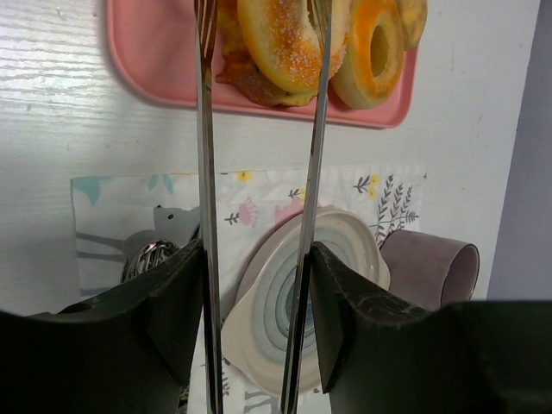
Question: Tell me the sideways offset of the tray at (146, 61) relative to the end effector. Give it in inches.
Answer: 2.8 inches left to line up with the tray at (146, 61).

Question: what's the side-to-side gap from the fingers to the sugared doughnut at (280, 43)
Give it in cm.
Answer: About 1.1 centimetres right.

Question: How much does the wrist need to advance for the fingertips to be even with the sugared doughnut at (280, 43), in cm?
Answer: Still 12.3 centimetres.

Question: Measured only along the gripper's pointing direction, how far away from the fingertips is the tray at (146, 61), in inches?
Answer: I'd say 4.7 inches.

